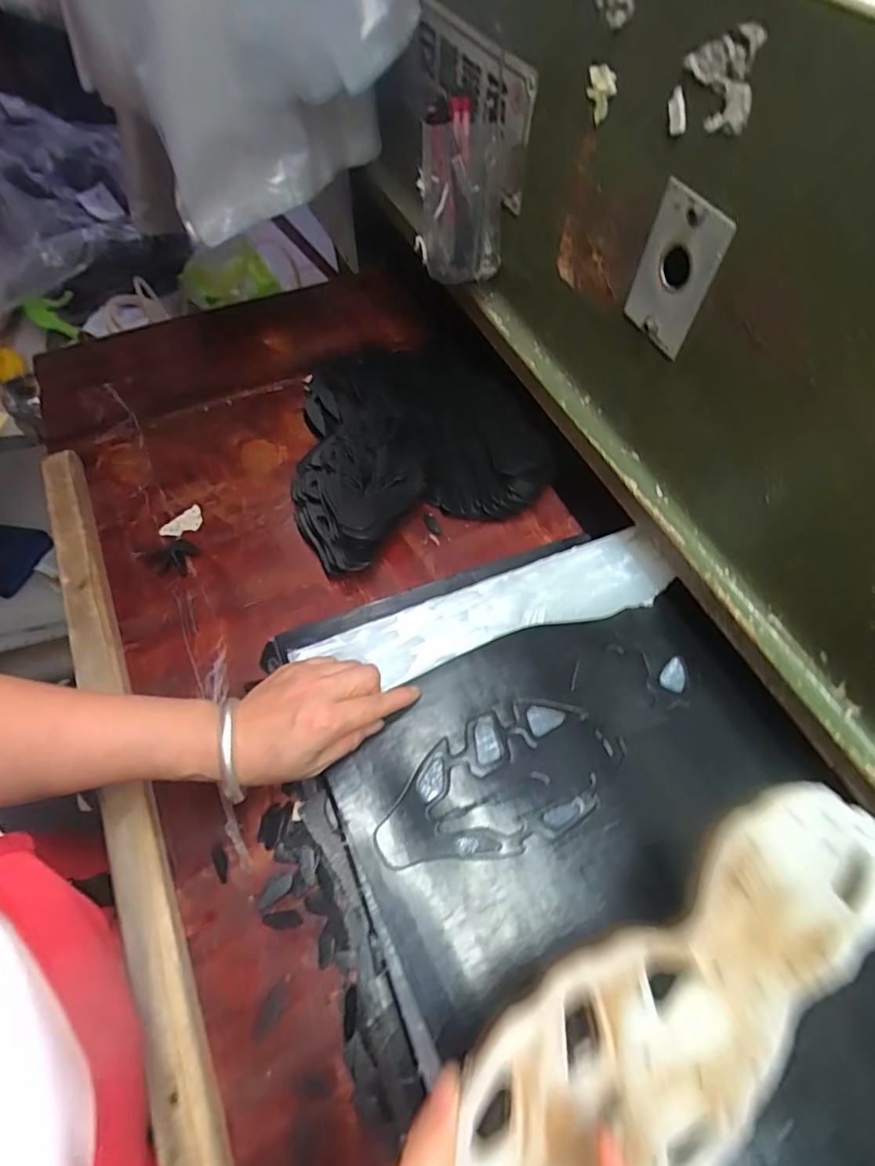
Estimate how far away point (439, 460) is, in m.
0.57
